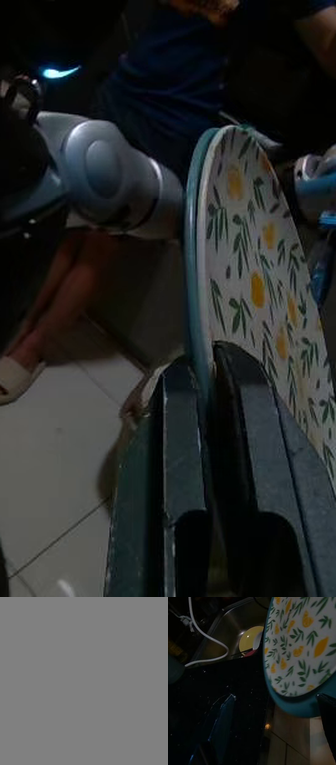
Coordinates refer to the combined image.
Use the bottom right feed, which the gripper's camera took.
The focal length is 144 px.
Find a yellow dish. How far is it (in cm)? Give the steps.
Pixel: (249, 639)
Edge pixels: (241, 651), (256, 626)
Span in the image = √((256 - 241)² + (651 - 626)²) = 29 px
Actual span ≈ 18.9 cm
Depth = focal length × actual span / span in the image = 144 × 18.9 / 29 = 93.8 cm
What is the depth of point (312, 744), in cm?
97.6
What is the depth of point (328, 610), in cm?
13.5
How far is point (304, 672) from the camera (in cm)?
15.3
